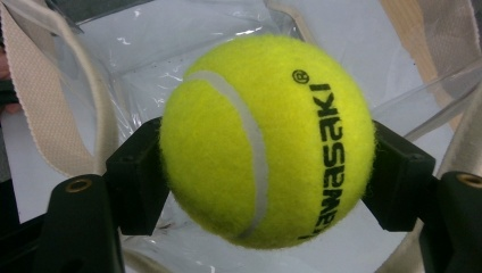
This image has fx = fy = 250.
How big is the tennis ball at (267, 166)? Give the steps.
Physical size ≈ 6.4 cm
Edge pixels: (267, 35), (267, 248)
Size in pixels = 248 − 35 = 213 px
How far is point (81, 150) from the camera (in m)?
0.142
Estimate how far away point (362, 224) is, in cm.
26.2
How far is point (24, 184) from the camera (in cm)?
28.2
